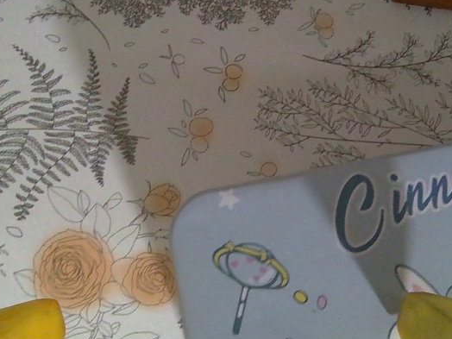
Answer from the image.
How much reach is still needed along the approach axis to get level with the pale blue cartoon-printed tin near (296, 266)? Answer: Close to 0.3in.
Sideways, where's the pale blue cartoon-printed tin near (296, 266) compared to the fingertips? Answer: I'd say 0.7in to the right.
